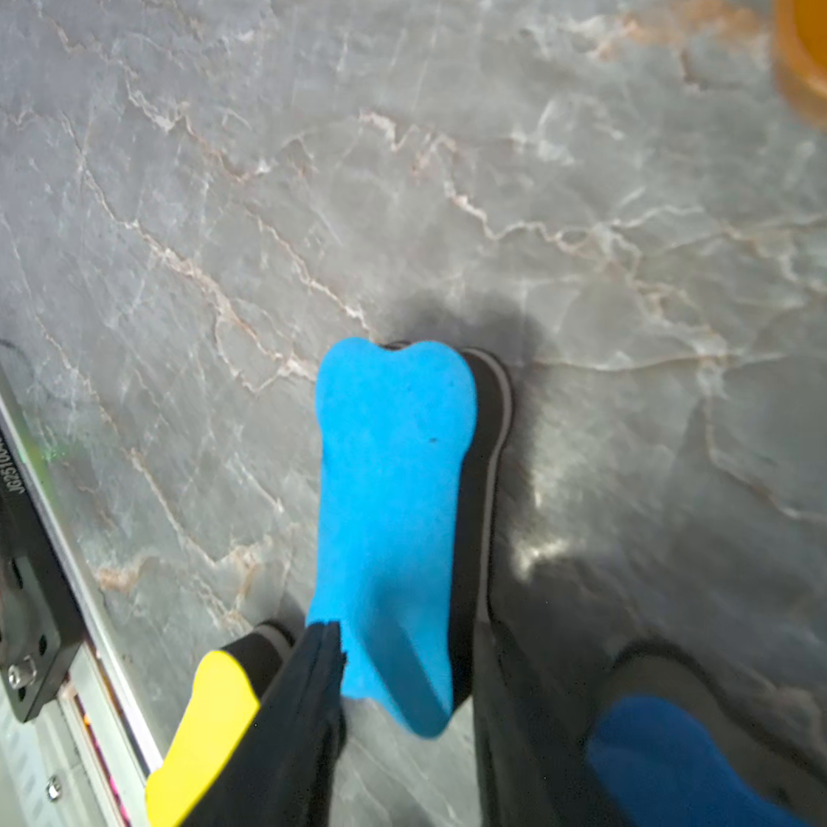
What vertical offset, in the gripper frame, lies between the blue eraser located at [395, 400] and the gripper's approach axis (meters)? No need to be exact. The blue eraser located at [395, 400] is 0.04 m up.
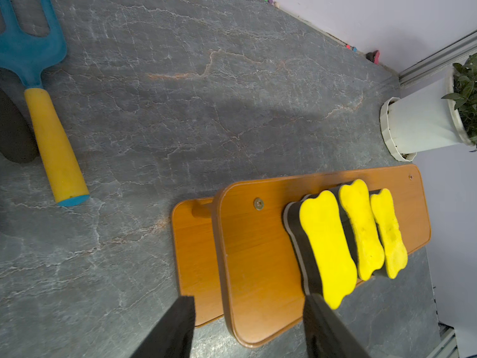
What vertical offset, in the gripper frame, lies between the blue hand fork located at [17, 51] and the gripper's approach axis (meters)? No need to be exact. The blue hand fork located at [17, 51] is 0.10 m up.
